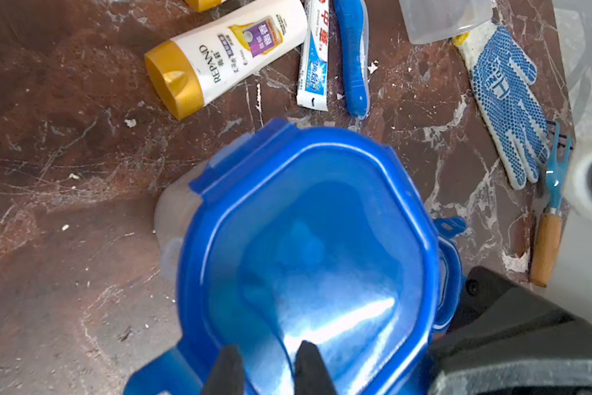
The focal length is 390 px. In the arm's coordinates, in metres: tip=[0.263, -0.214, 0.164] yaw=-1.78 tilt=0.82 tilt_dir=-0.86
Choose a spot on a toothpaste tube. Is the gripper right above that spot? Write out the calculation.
Toothpaste tube: at (315, 48)
Going straight down, the gripper lands at: (256, 357)
Offset right in the image ≈ 0.133 m
Offset up in the image ≈ 0.151 m
Image right, in the arm's axes = (cos(yaw), sin(yaw)) = (cos(-1.78), sin(-1.78)) = (-0.208, -0.978)
Image up, in the arm's axes = (-sin(yaw), cos(yaw)) = (0.978, -0.208)
Move = offset right × image right + offset up × image up = 0.133 × (-0.208, -0.978) + 0.151 × (0.978, -0.208) = (0.120, -0.161) m
New position = tip + move = (0.263, -0.214) + (0.120, -0.161) = (0.383, -0.375) m
Length of the move = √(0.120² + (-0.161)²) = 0.201 m
Lined up (within 0.02 m)? 0.201 ≥ 0.02, so no
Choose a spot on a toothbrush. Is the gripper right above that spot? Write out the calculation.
Toothbrush: at (349, 3)
Going straight down, the gripper lands at: (256, 357)
Offset right in the image ≈ 0.167 m
Offset up in the image ≈ 0.194 m
Image right, in the arm's axes = (cos(yaw), sin(yaw)) = (cos(-1.78), sin(-1.78)) = (-0.208, -0.978)
Image up, in the arm's axes = (-sin(yaw), cos(yaw)) = (0.978, -0.208)
Move = offset right × image right + offset up × image up = 0.167 × (-0.208, -0.978) + 0.194 × (0.978, -0.208) = (0.155, -0.204) m
New position = tip + move = (0.263, -0.214) + (0.155, -0.204) = (0.418, -0.418) m
Length of the move = √(0.155² + (-0.204)²) = 0.256 m
Lined up (within 0.02 m)? 0.256 ≥ 0.02, so no
